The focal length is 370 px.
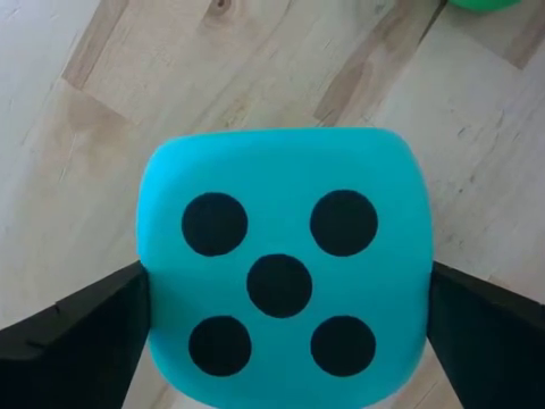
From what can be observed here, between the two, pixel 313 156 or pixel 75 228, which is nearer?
pixel 313 156

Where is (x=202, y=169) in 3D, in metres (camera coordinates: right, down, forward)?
(-0.018, -0.009, 0.094)

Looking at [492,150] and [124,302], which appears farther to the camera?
[492,150]

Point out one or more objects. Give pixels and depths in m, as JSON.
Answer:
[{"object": "teal die", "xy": [283, 294], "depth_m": 0.096}]

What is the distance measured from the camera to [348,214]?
0.09 metres

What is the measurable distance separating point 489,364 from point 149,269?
0.268 feet

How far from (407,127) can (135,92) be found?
125 mm

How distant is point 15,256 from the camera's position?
0.18 meters

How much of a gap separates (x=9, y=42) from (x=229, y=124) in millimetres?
110

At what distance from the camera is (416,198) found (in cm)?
9.5

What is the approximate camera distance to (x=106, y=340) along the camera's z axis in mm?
74

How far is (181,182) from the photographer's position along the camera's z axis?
94 millimetres

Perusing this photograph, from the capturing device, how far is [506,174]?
17.1 cm

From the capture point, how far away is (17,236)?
0.17 meters

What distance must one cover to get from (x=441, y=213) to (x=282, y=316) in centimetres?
11.0

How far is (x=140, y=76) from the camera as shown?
0.17 metres

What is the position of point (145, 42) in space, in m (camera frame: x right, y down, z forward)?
(-0.058, -0.074, 0.165)
